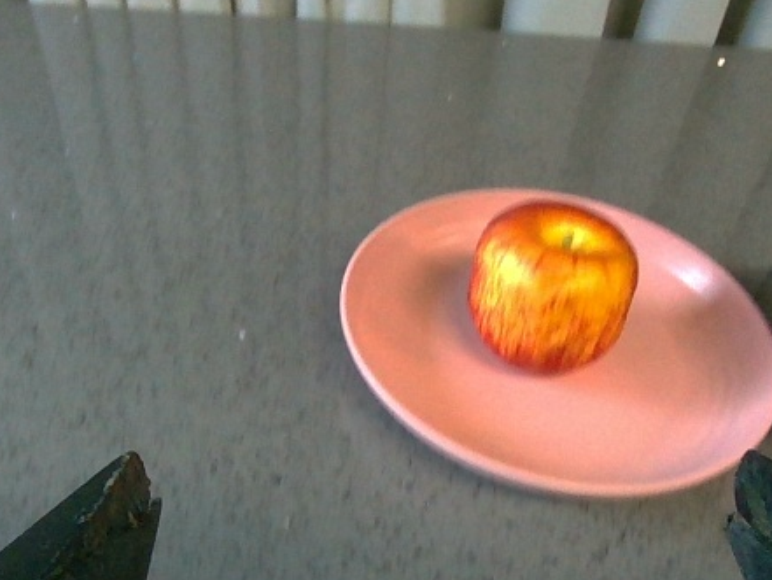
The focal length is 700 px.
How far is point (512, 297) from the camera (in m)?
0.282
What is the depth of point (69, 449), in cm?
27.9
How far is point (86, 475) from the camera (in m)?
0.270
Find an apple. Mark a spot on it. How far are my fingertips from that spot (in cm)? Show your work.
Where the fingertips would meet: pixel (428, 462), depth ≈ 10.2 cm
Apple: pixel (552, 282), depth ≈ 27.2 cm
Ahead = object depth − fingertip depth = 27.2 − 10.2 = 17.0 cm
Right of the fingertips ≈ 6.3 cm
Down from the fingertips ≈ -3.4 cm
Straight-line distance = √(ahead² + right² + down²) = √(17.0² + 6.3² + (-3.4)²) = 18.4 cm
